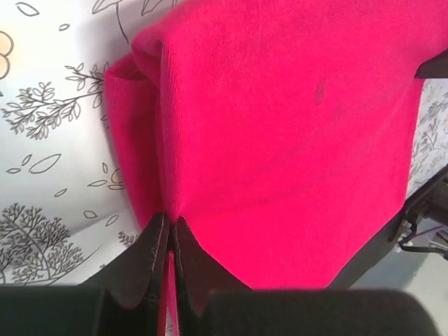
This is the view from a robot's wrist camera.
The horizontal offset in the image from the tool tip to the red cloth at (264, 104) is 3.9 centimetres right.
The approach-axis offset between the TCP and the red cloth is 3.8 centimetres.
